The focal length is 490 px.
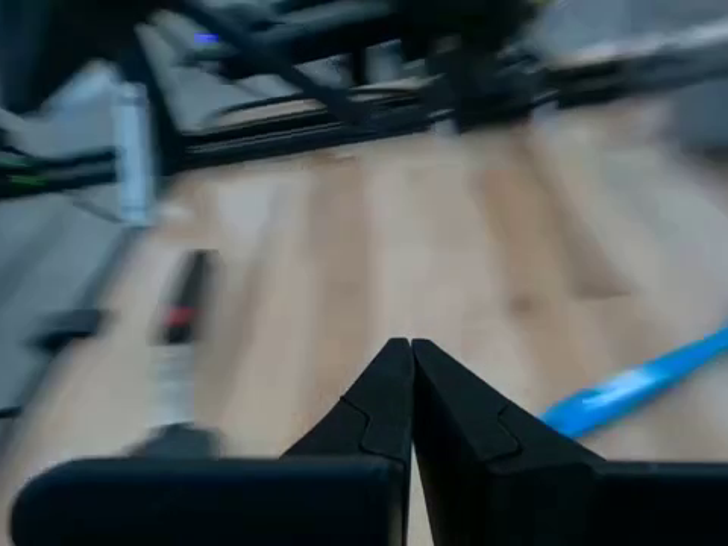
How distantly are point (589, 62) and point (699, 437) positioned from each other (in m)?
0.475

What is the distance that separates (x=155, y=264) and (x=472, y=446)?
0.426m

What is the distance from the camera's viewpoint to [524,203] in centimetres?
41.0

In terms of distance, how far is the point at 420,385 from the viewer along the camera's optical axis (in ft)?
0.273

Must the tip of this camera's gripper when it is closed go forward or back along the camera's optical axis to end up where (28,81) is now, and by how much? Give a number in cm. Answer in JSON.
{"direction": "forward", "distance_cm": 6.0}

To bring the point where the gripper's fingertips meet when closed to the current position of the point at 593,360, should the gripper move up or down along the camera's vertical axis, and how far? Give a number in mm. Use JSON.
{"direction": "down", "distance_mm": 31}

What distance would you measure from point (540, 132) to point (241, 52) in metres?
0.314

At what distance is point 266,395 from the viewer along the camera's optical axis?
0.302m

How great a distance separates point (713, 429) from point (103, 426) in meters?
0.339

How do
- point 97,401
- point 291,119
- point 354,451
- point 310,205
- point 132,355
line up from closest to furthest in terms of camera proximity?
point 354,451 → point 97,401 → point 132,355 → point 310,205 → point 291,119

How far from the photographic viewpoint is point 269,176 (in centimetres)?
53.1

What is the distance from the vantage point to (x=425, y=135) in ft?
1.779

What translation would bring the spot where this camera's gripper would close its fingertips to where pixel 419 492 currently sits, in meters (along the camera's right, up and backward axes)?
(0.016, -0.088, -0.130)

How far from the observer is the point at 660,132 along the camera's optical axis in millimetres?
454

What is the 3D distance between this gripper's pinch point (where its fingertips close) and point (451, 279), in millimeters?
249

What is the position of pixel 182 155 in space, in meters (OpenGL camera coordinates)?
(-0.211, 0.137, -0.574)

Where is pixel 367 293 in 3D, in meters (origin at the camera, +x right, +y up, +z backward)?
(0.003, -0.015, -0.358)

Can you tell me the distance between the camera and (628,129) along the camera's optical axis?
0.474m

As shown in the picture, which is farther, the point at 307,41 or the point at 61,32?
the point at 307,41

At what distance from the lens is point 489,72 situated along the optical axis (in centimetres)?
51.3

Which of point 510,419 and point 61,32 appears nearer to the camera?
point 510,419

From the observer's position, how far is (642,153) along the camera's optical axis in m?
0.437

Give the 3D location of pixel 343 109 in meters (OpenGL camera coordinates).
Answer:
(-0.022, 0.177, -0.537)

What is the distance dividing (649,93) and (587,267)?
19.9cm

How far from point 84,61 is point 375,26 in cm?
69.3

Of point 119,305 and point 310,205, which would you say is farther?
point 310,205

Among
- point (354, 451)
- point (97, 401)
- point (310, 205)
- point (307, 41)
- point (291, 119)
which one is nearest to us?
point (354, 451)
